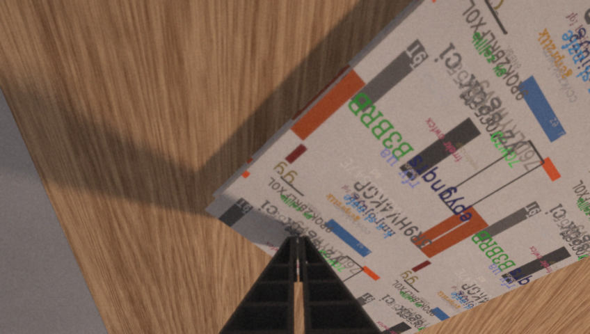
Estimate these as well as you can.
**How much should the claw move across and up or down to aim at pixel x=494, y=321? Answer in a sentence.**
The sideways and vertical offset from the gripper's axis to pixel x=494, y=321 is 14.1 centimetres to the right and 8.0 centimetres down.

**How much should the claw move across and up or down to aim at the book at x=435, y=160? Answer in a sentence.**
The sideways and vertical offset from the gripper's axis to the book at x=435, y=160 is 5.9 centimetres to the right and 4.8 centimetres up.

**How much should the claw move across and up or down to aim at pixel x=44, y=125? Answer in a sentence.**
The sideways and vertical offset from the gripper's axis to pixel x=44, y=125 is 12.0 centimetres to the left and 6.1 centimetres up.

